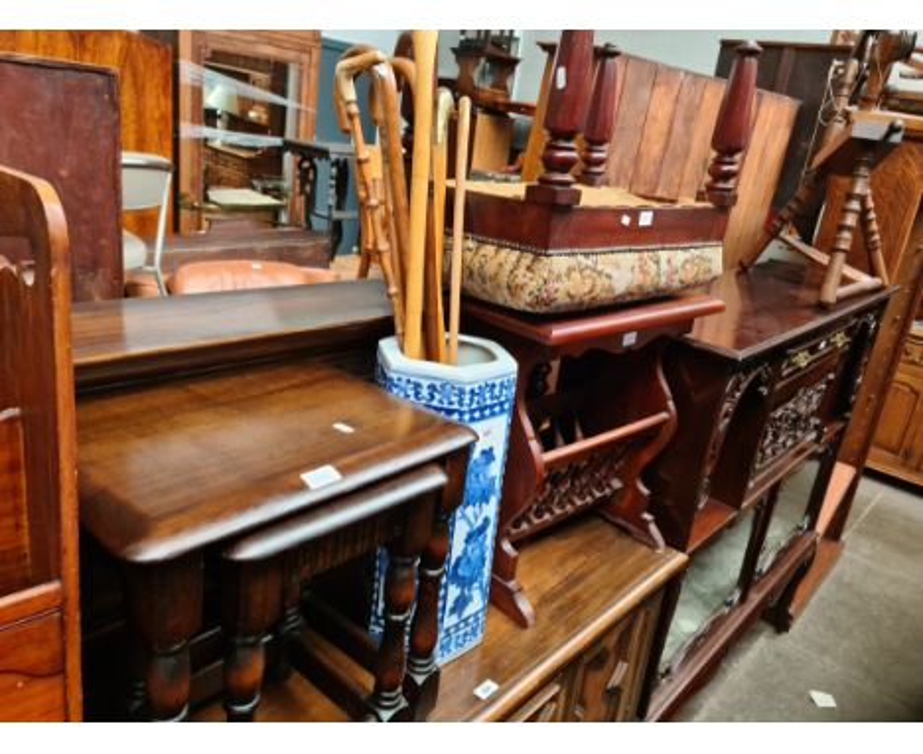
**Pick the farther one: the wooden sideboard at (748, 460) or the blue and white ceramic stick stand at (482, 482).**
It's the wooden sideboard.

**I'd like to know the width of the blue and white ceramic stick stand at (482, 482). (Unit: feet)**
About 0.6 ft across.

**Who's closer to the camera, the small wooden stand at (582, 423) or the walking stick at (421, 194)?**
I'd say the walking stick.

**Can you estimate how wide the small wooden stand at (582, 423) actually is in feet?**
The small wooden stand at (582, 423): about 1.2 ft.

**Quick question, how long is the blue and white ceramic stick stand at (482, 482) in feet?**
Around 1.4 ft long.

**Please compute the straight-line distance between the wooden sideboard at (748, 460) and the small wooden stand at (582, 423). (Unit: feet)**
~1.4 ft

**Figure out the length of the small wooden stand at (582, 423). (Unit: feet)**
1.8 ft.

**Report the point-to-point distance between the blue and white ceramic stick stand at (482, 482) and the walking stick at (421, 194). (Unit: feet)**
Approximately 1.3 ft.

